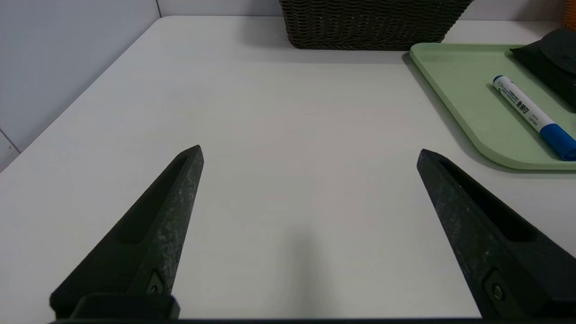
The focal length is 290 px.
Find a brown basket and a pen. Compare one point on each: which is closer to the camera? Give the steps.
Brown basket: pixel (387, 25), depth ≈ 41.1 cm
Pen: pixel (556, 137), depth ≈ 26.6 cm
Compare the depths: 26.6 < 41.1
Closer: pen
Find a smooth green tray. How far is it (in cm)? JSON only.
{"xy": [461, 66], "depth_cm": 39.8}
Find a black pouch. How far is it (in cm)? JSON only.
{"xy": [546, 56], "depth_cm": 36.7}
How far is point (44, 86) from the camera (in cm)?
30.0
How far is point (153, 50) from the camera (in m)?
0.448
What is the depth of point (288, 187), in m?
0.238
